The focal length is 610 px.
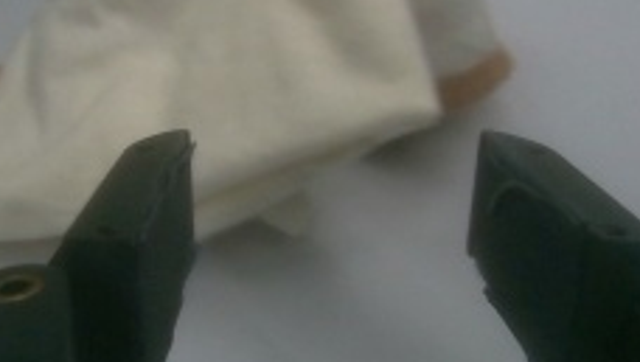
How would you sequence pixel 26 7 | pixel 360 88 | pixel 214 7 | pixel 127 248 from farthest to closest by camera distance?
pixel 26 7
pixel 214 7
pixel 360 88
pixel 127 248

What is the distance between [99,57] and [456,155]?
11.9 centimetres

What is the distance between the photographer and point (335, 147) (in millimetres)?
132

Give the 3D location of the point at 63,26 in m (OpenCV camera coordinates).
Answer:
(-0.079, -0.048, 0.181)

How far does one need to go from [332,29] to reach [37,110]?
0.10 meters

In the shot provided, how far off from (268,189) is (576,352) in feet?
0.27

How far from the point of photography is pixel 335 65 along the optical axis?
5.27 inches

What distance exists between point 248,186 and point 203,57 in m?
0.04

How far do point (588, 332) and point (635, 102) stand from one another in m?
0.18

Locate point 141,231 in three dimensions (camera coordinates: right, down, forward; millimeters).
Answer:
(-21, 6, 71)

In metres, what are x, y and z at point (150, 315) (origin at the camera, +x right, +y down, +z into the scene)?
(-0.021, 0.016, 0.074)

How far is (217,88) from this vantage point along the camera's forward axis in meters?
0.15

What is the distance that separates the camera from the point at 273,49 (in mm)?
143

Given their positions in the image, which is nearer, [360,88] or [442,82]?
[360,88]

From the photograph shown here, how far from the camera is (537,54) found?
0.25 meters

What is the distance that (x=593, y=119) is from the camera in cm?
22.3

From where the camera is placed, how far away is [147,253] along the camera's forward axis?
72 mm

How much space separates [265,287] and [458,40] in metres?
0.09

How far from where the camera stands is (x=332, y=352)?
0.16 meters

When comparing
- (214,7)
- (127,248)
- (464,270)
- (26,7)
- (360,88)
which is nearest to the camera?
(127,248)

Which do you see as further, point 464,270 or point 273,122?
point 464,270

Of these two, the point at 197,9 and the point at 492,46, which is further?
the point at 492,46

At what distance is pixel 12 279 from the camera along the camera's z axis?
0.07 meters
